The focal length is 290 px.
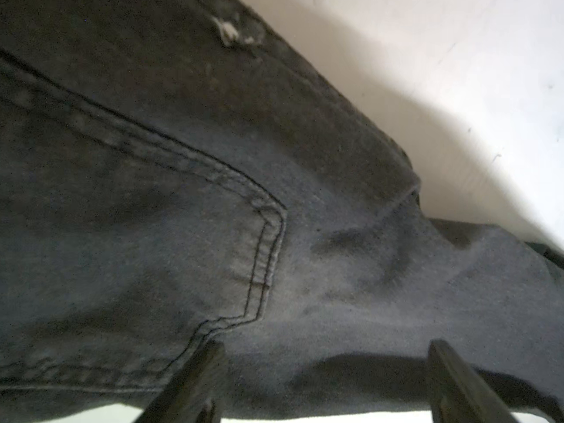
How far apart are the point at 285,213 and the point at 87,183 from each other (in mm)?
60

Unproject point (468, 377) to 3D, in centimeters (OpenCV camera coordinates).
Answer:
(4.9, 4.0, 7.2)

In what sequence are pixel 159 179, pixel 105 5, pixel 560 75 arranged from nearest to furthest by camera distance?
pixel 105 5 → pixel 159 179 → pixel 560 75

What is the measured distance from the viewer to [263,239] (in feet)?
0.401

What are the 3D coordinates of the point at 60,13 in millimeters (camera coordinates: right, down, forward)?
(-47, -40, 69)

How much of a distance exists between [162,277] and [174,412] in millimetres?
69

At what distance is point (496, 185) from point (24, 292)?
22.3 cm

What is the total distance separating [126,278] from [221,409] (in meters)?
0.061

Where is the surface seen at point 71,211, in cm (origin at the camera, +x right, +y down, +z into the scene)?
(-6.1, 0.0, 9.8)

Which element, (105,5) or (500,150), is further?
(500,150)

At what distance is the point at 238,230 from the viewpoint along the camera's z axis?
121 mm

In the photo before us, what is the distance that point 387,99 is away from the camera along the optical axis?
125 millimetres

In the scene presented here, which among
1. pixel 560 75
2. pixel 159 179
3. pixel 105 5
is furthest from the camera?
pixel 560 75

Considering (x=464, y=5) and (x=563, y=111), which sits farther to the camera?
(x=563, y=111)

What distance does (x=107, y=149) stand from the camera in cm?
8.8

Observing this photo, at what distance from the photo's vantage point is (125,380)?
0.144 metres

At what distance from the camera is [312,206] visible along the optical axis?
0.360 feet

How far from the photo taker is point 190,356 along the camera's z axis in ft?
0.499

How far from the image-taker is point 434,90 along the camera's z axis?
124 millimetres

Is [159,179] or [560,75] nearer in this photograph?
[159,179]

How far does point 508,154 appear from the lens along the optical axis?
0.481 feet

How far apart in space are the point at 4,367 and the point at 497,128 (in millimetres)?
237

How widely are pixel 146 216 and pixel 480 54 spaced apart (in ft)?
0.504
